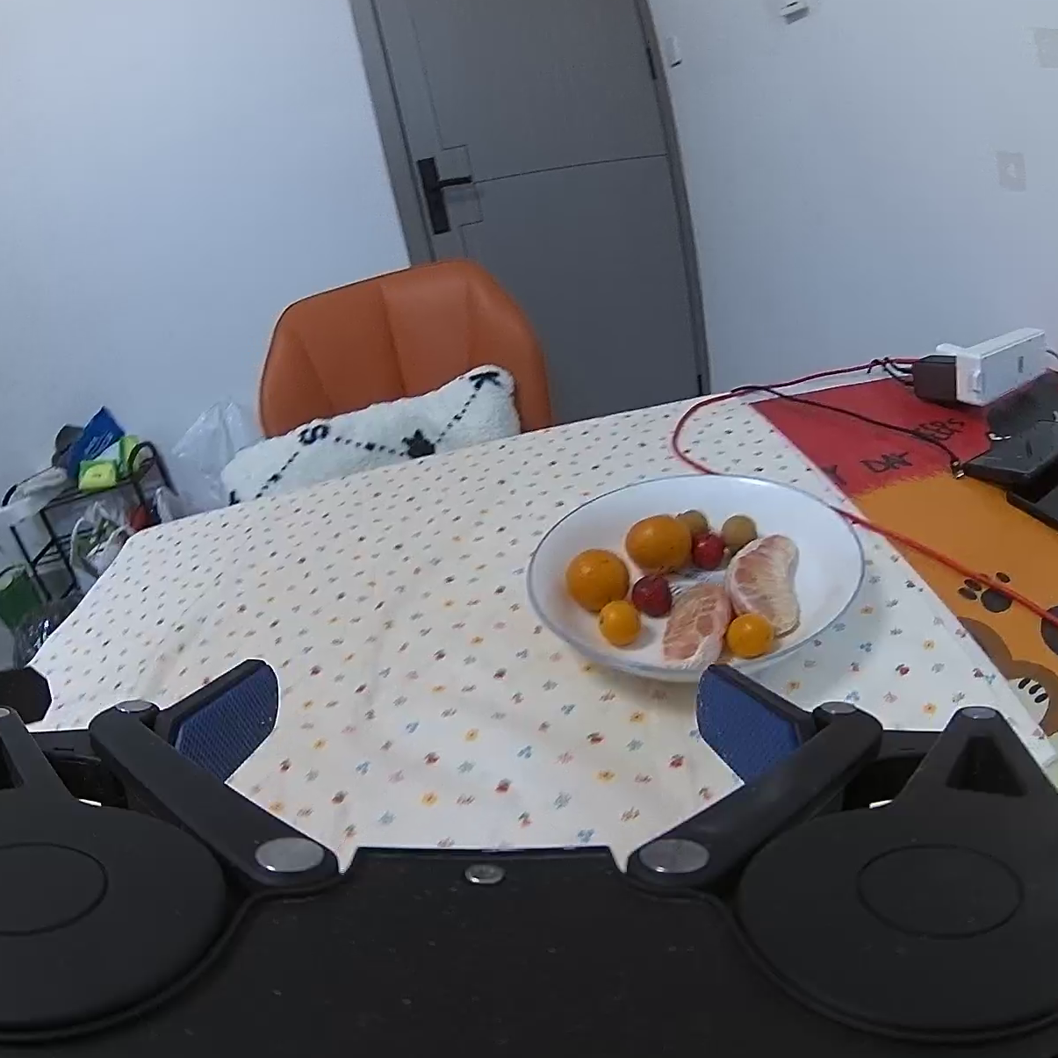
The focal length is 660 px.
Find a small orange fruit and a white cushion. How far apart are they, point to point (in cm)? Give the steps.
Small orange fruit: pixel (599, 579), depth ≈ 39.0 cm
White cushion: pixel (472, 407), depth ≈ 101.5 cm
Gap across the image ≈ 21.9 cm
Depth gap = 101.5 - 39.0 = 62.5 cm
Total distance = √(gap across the image² + depth gap²) = √(21.9² + 62.5²) = 66.2 cm
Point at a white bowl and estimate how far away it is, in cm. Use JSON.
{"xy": [828, 550], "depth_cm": 37.1}
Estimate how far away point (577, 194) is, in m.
1.811
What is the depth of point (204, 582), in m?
0.565
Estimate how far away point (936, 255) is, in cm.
81.5
